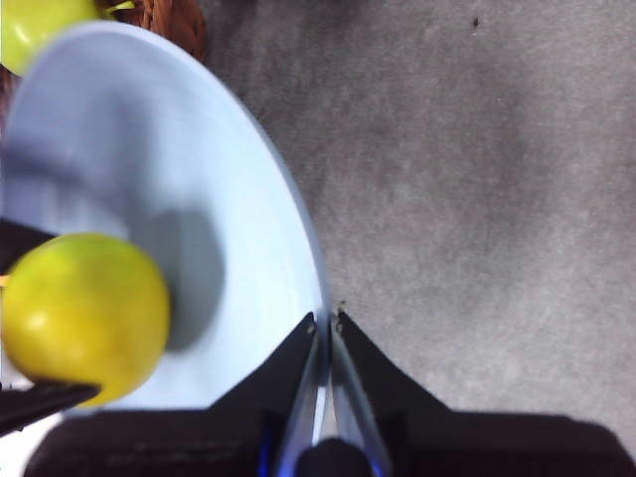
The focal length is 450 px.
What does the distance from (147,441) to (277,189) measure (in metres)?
0.08

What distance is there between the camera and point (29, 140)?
0.625 feet

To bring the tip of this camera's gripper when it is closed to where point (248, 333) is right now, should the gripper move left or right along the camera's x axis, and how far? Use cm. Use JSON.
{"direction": "left", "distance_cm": 3.0}

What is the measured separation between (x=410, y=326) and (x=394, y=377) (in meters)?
0.15

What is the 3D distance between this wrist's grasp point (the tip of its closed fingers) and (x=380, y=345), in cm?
13.6

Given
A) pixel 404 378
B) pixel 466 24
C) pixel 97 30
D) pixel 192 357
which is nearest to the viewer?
pixel 404 378

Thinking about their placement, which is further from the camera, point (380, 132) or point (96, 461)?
point (380, 132)

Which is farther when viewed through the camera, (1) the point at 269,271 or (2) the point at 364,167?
(2) the point at 364,167

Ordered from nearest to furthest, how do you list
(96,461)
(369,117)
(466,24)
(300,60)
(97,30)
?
(96,461) < (97,30) < (466,24) < (369,117) < (300,60)

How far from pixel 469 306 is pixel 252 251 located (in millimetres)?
122

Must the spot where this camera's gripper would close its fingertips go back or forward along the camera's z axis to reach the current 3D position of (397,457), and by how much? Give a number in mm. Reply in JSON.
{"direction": "back", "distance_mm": 60}

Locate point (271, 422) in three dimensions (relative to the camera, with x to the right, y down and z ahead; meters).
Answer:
(-0.008, 0.027, 0.066)

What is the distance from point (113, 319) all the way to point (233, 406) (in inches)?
4.01

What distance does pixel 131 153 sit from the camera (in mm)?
185

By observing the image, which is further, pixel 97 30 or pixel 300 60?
pixel 300 60

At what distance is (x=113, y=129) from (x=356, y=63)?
138 millimetres

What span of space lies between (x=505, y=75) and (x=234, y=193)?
0.14 meters

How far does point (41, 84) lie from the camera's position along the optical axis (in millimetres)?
174

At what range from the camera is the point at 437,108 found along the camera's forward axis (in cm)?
23.2

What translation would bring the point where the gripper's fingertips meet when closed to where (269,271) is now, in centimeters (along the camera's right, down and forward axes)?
(-2.1, -1.7, 3.4)

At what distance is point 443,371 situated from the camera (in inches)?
9.19

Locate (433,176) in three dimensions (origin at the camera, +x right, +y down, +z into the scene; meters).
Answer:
(0.056, -0.032, 0.234)

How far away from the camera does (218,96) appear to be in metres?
0.14

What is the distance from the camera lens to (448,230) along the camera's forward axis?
0.758 ft

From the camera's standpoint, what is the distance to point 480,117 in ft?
0.73

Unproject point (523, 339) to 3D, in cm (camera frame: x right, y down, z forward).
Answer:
(9.4, 4.9, 21.4)

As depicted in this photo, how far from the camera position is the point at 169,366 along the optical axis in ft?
0.63
